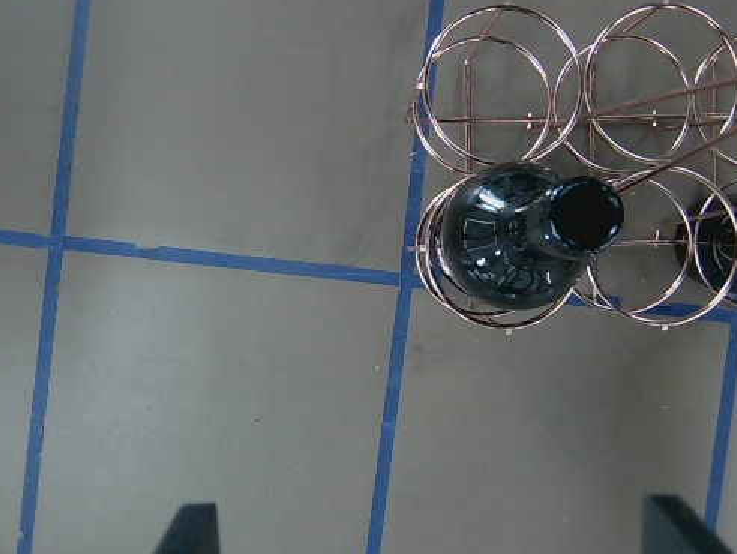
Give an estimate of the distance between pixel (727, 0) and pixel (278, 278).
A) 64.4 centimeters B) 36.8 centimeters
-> B
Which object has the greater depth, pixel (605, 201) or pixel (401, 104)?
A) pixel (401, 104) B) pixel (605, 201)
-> A
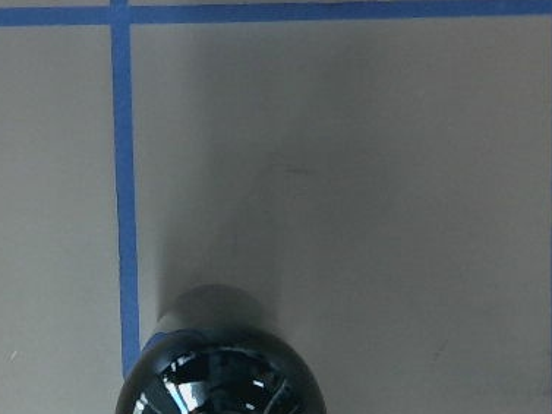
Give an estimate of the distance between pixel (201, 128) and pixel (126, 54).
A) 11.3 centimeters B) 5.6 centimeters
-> B
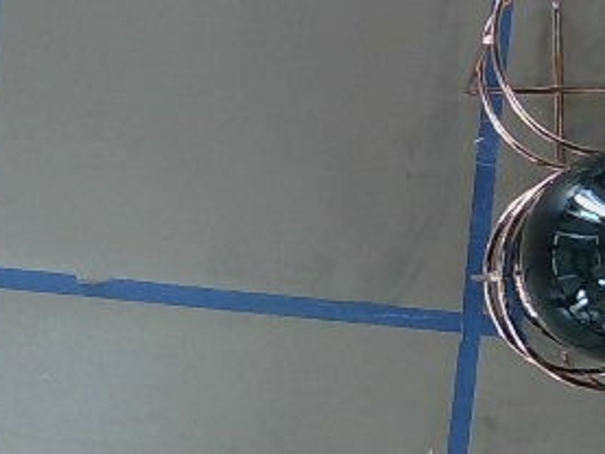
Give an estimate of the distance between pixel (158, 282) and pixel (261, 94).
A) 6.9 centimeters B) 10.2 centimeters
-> B
